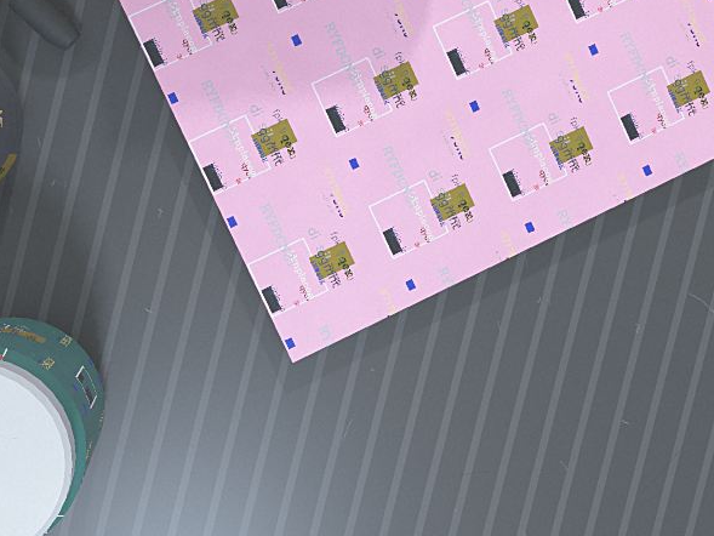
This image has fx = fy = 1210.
* **straight-line distance the surface at (411, 494) to the surface at (582, 231):** 13.0 cm.
* **the surface at (33, 87) distance to camera:** 47.1 cm.
* **Distance (the surface at (378, 221), the surface at (576, 492)):** 14.3 cm.
* **the surface at (668, 297) / the surface at (293, 109) distance:** 17.6 cm.
* **camera range to the surface at (668, 297):** 51.1 cm.
